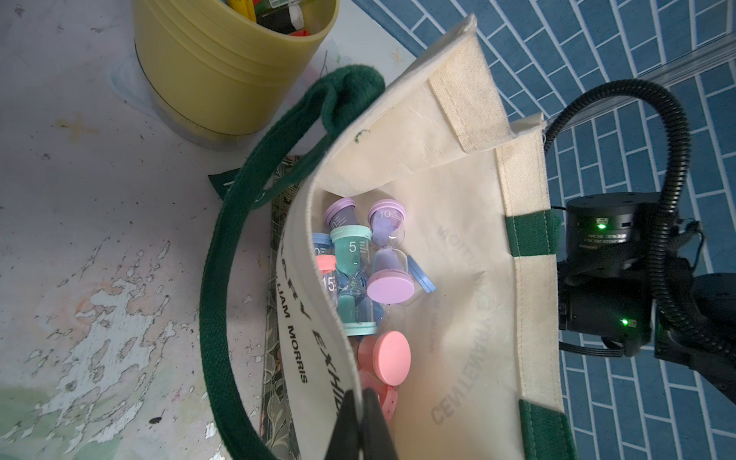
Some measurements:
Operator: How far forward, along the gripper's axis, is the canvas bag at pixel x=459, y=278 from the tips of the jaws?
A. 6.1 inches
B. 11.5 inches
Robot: A.
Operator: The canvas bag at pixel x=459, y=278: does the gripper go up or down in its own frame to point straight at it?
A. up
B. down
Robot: B.
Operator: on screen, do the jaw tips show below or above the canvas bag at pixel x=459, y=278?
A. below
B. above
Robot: A.
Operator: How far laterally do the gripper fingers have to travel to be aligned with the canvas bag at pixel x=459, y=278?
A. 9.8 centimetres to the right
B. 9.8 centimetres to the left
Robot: A.
